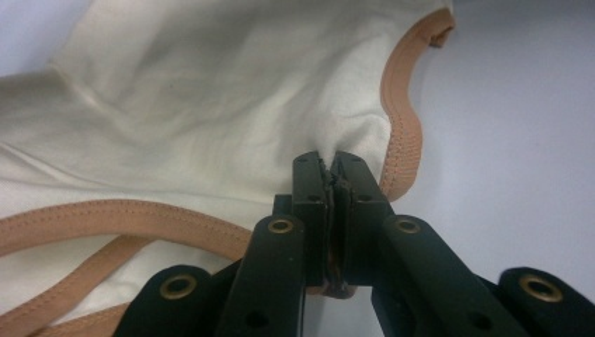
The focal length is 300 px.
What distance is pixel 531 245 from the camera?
0.379 ft

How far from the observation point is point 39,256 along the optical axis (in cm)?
12.4

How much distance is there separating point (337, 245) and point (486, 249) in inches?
2.76

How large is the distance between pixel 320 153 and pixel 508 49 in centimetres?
11.9

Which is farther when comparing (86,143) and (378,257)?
(86,143)

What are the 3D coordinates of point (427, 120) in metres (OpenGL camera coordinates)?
(0.063, 0.023, -0.145)

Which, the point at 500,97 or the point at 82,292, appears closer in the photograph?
the point at 82,292

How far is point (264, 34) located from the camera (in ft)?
0.596

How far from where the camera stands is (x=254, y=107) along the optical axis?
0.163m

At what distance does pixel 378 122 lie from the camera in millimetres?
121

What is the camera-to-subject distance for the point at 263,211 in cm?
12.2

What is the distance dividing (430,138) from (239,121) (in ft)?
0.312

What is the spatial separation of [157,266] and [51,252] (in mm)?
45

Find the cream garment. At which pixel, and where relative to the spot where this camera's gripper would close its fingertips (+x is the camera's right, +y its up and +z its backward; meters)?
[174,106], offset (-0.080, 0.042, -0.061)

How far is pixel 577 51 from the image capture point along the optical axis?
150mm

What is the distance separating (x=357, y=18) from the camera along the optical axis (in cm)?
17.0

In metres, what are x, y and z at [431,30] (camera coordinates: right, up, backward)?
(0.072, 0.074, -0.161)
